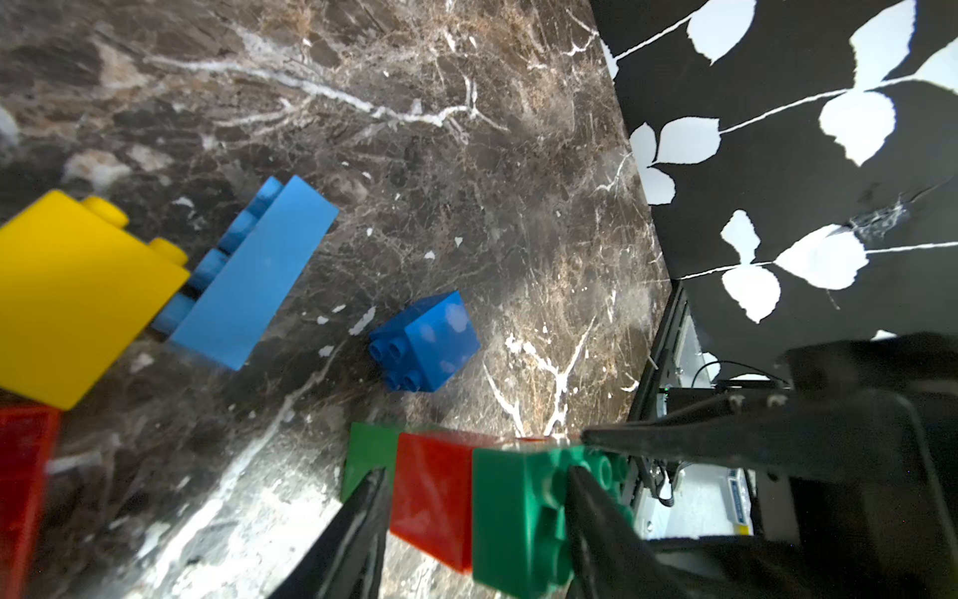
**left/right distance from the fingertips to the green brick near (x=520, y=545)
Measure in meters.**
0.013m to the right

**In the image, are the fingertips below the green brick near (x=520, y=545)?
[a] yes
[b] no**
b

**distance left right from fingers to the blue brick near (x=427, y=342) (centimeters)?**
2.0cm to the left

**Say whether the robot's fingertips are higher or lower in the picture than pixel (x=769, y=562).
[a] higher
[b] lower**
a

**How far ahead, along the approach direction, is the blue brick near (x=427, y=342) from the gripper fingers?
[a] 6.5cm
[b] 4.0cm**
a

